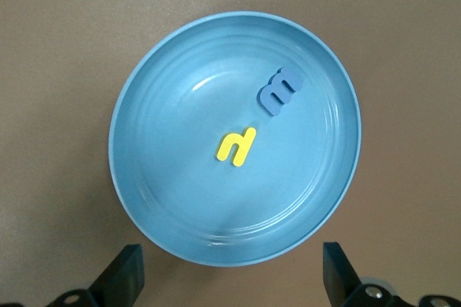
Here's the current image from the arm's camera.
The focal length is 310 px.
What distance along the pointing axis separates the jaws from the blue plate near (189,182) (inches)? 3.2 inches
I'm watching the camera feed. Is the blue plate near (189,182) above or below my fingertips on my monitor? above
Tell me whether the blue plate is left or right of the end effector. left
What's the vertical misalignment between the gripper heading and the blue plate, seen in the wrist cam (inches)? 0.5 inches up
